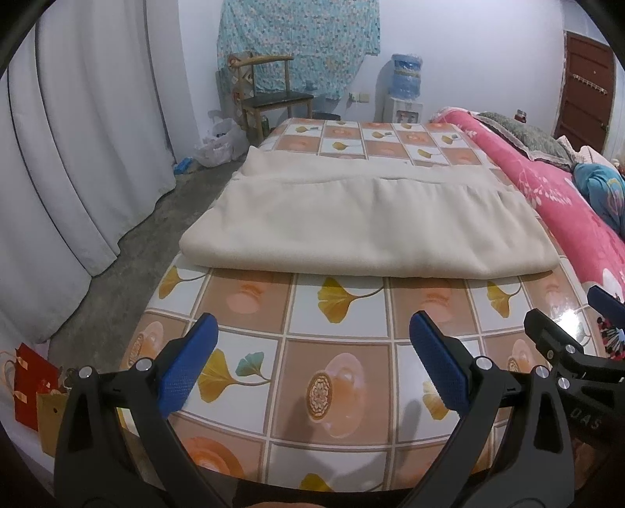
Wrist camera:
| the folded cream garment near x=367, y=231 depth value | 27.2 centimeters |
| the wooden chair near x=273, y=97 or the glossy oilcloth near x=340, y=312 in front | The glossy oilcloth |
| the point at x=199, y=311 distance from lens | 23.9 centimeters |
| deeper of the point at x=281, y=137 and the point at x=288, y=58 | The point at x=288, y=58 |
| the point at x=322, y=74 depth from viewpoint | 165.4 centimeters |
